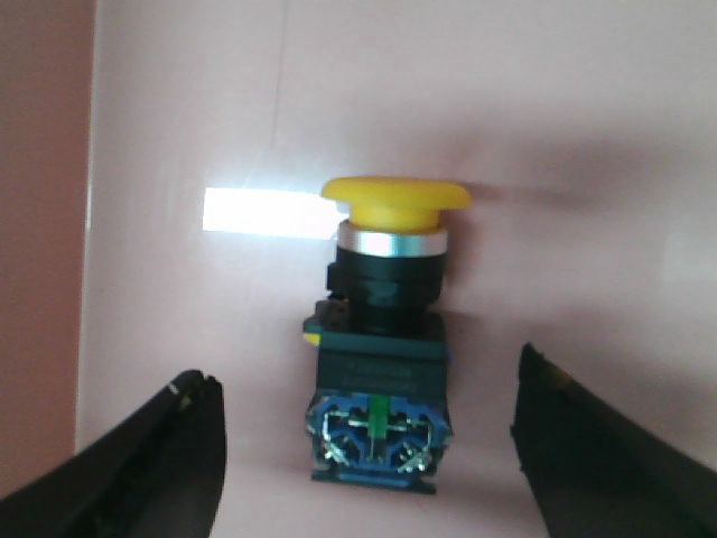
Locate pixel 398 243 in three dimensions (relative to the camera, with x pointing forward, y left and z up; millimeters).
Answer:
(132, -10, 3)

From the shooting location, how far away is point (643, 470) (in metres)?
0.073

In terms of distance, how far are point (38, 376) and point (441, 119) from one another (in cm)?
13.8

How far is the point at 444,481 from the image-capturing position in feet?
0.563

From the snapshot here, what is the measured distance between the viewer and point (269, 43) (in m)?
0.164

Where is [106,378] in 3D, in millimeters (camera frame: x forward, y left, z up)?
(174, 78, -38)

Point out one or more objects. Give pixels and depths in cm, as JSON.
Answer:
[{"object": "button", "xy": [383, 336], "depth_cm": 13.4}]

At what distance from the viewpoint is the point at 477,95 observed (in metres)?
0.161

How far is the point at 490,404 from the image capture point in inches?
6.64

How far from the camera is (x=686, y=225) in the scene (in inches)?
6.32

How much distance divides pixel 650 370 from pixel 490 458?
0.054 meters

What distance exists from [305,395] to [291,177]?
67mm

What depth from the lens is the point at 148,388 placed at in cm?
17.4

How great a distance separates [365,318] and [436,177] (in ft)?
0.169

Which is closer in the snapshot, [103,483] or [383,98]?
[103,483]

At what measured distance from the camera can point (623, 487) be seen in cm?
7.3
